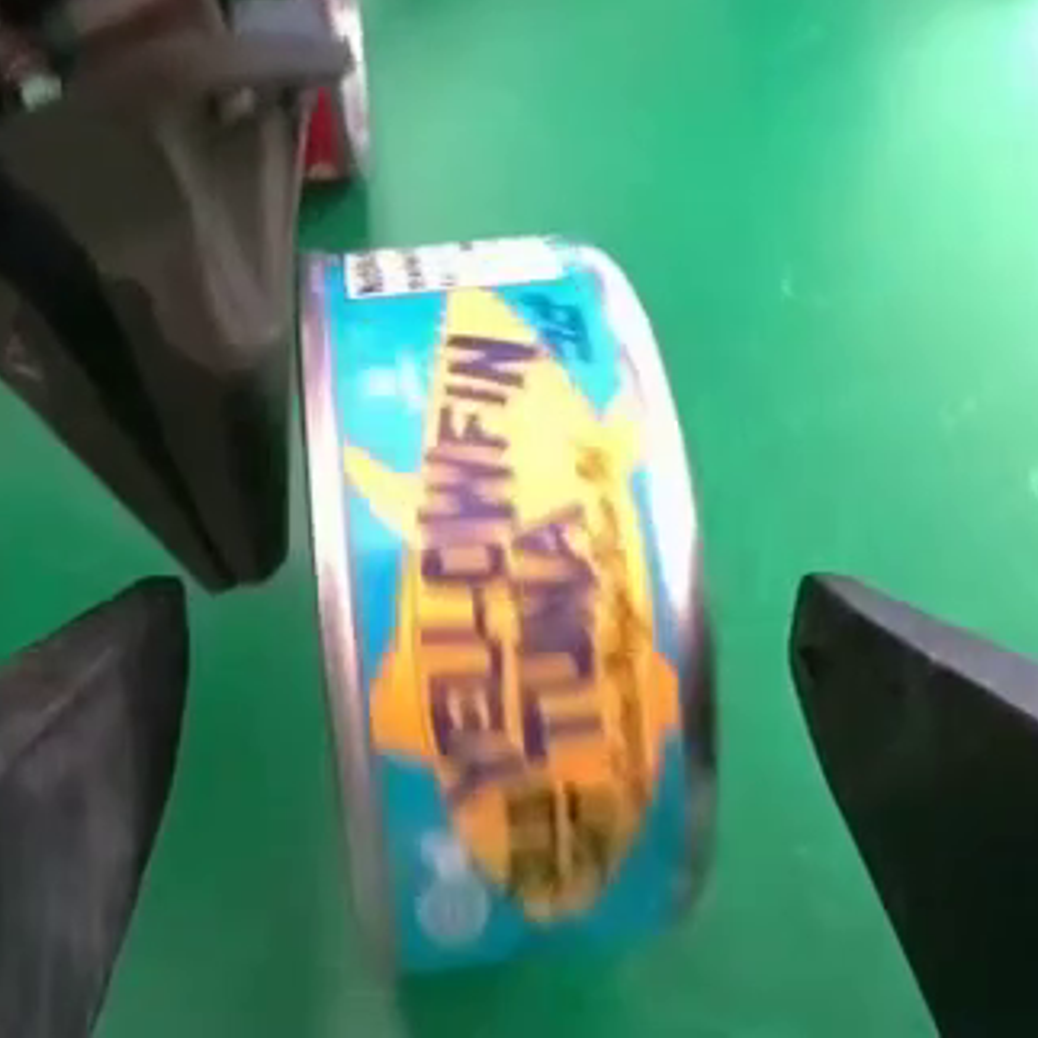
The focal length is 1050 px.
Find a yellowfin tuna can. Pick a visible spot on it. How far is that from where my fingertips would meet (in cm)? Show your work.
Where the fingertips would meet: pixel (513, 633), depth ≈ 10.9 cm
Yellowfin tuna can: pixel (502, 605), depth ≈ 9.8 cm
Ahead = object depth - fingertip depth = 9.8 - 10.9 = -1.1 cm
Right of the fingertips ≈ -0.2 cm
Down from the fingertips ≈ -0.4 cm
Distance = √(ahead² + right² + down²) = √((-1.1)² + (-0.2)² + (-0.4)²) = 1.2 cm
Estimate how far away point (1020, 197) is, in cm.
24.4
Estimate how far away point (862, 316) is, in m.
0.22
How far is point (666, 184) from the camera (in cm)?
25.6
